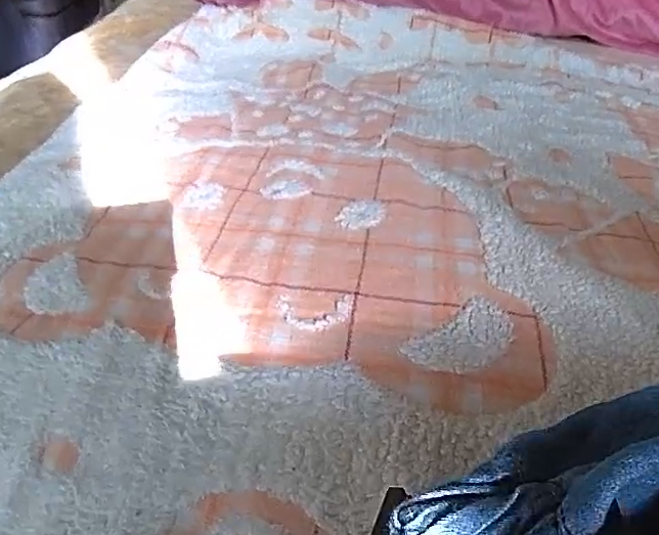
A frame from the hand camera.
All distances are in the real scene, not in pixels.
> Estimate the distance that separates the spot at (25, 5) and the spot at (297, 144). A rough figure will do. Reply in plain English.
distance from the spot at (25, 5) to the spot at (297, 144) is roughly 138cm
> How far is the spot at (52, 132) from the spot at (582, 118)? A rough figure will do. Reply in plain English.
Taking depth into account, the spot at (52, 132) and the spot at (582, 118) are 40cm apart.
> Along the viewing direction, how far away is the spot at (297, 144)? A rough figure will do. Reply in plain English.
Seen from the camera, the spot at (297, 144) lies at a depth of 39cm.
